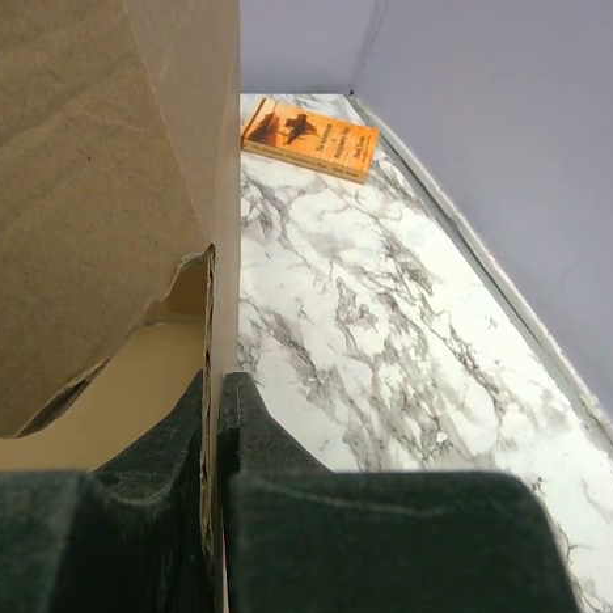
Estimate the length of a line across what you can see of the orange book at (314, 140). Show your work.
Real span ~ 17.3 cm
Edge pixels: (248, 121), (373, 157)
Span in pixels = sqrt((373 - 248)**2 + (157 - 121)**2) = 130 px
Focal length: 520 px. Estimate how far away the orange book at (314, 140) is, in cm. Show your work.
Depth = focal length * real span / span in pixels = 520 * 17.3 / 130 = 69.2 cm
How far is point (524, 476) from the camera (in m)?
0.42
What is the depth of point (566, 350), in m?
0.52
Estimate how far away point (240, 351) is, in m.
0.47
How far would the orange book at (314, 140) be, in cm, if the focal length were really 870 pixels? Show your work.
Depth = focal length * real span / span in pixels = 870 * 17.3 / 130 = 115.8 cm
